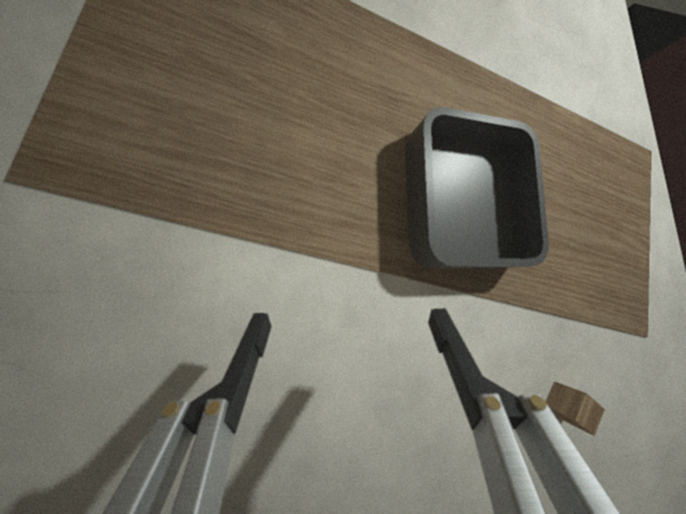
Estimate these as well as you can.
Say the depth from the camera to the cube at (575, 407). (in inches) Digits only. 7.4
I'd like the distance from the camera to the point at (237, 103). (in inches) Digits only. 6.5
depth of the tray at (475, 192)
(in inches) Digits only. 8.0
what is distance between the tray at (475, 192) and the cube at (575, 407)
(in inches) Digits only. 7.4
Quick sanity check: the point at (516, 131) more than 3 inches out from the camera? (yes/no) yes
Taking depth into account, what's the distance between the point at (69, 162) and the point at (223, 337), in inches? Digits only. 5.3
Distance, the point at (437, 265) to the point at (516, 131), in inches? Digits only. 5.3
